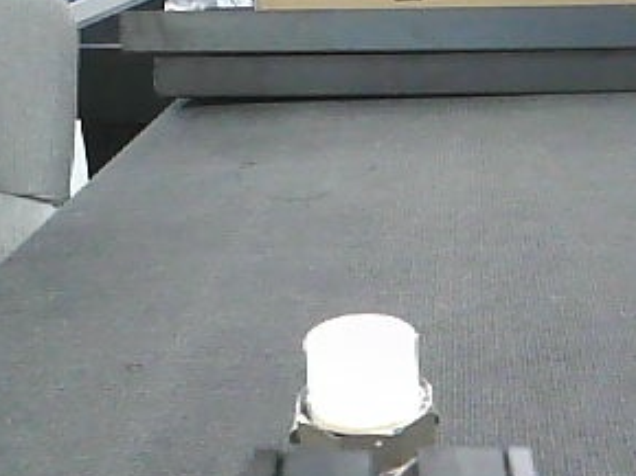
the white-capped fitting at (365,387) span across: 3 cm
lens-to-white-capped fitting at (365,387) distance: 29 cm
